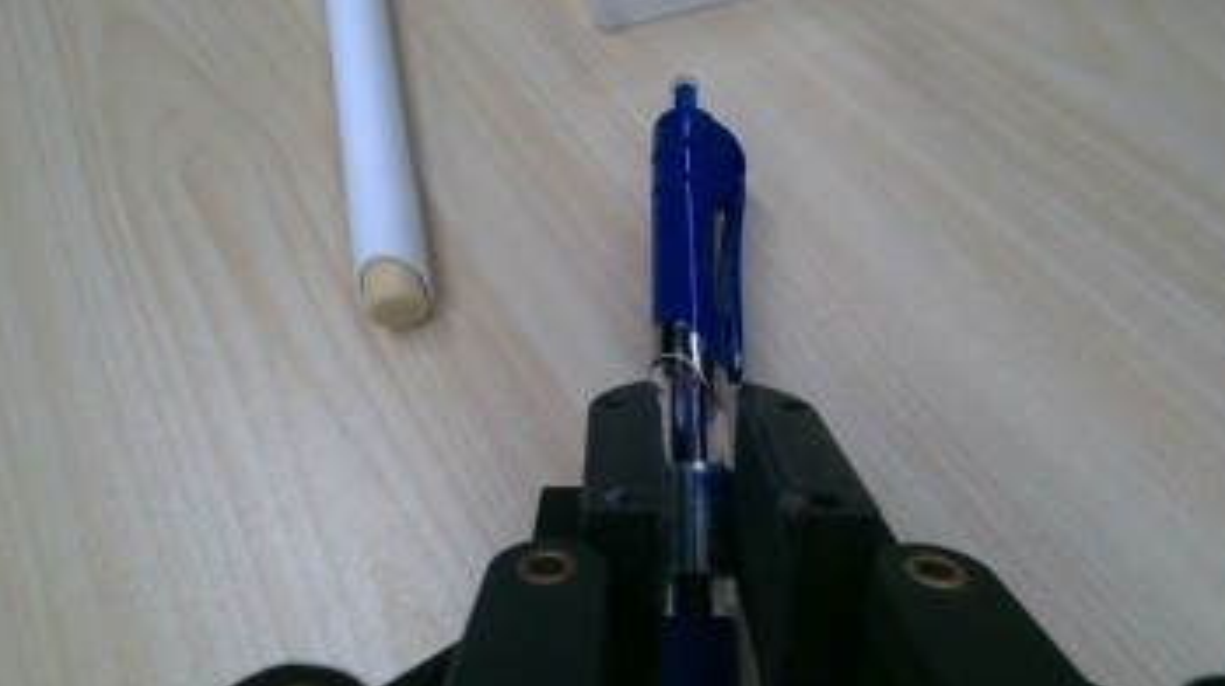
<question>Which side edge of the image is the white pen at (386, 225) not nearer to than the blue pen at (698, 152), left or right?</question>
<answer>right</answer>
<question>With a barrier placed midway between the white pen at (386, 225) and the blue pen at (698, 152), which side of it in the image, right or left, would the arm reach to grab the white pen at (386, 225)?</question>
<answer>left</answer>
